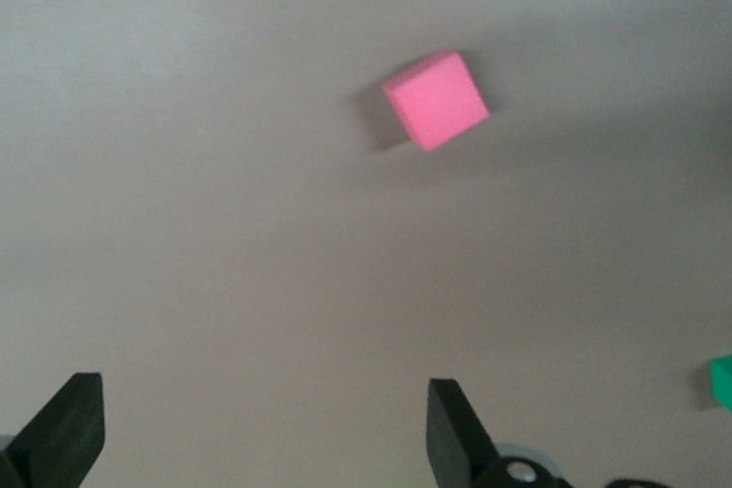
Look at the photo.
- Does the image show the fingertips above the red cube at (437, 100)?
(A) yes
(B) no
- (B) no
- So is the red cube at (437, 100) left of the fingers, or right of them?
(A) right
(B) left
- (A) right
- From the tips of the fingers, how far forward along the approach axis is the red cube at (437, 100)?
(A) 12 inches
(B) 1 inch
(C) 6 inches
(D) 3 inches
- (A) 12 inches
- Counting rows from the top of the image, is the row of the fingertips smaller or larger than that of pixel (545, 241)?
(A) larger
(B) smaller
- (A) larger
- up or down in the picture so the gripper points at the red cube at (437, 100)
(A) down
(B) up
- (B) up
